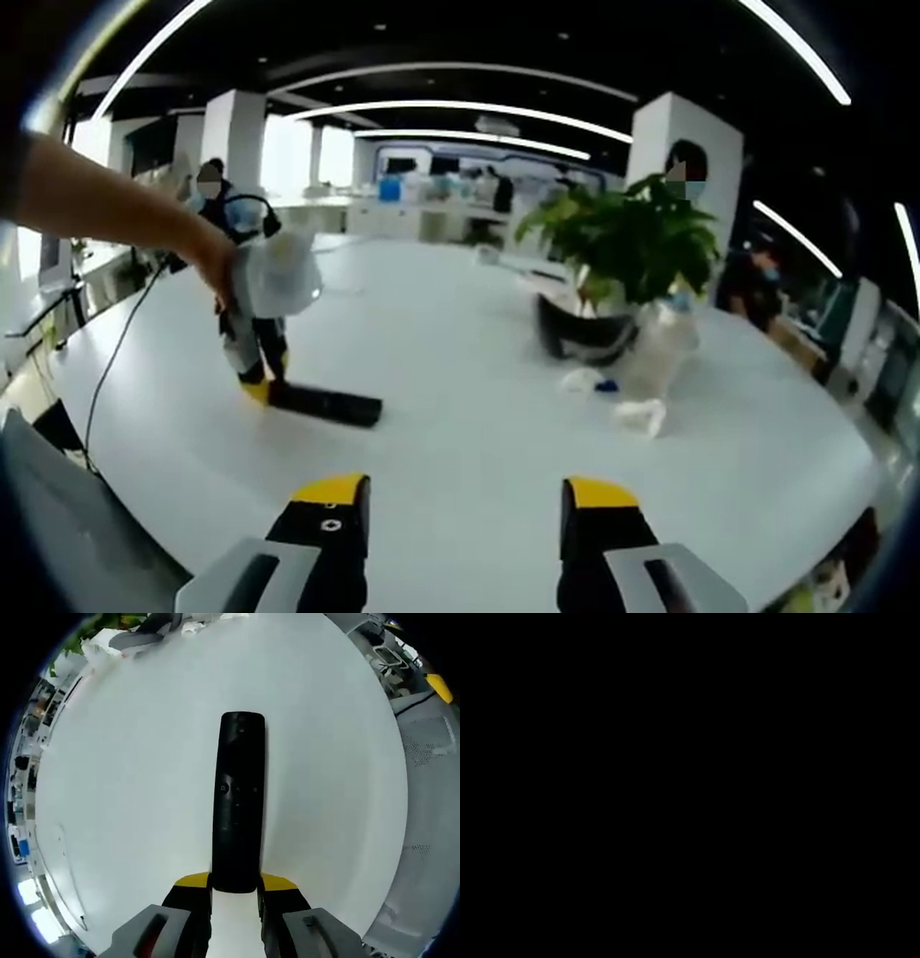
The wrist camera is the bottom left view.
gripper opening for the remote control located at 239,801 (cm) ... 3.7
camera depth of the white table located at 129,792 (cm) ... 13.6
